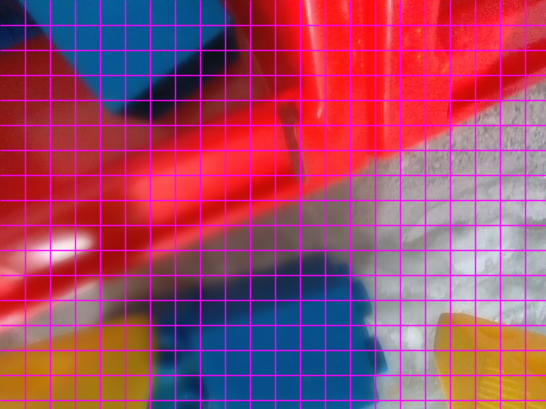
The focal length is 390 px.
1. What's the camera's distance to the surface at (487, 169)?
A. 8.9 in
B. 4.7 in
B
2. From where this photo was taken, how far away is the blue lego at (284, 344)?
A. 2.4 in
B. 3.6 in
B
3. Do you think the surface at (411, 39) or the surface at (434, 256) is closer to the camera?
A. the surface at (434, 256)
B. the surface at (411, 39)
B
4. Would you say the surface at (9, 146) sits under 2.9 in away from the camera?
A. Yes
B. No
B
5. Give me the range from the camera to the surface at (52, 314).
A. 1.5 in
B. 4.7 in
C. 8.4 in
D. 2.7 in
B
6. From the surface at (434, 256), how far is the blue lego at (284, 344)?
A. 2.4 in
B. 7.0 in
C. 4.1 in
A
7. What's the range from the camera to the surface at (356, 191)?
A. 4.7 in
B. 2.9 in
A
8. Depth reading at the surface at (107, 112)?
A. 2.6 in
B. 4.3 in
B
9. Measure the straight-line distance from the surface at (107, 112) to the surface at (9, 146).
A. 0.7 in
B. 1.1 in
B
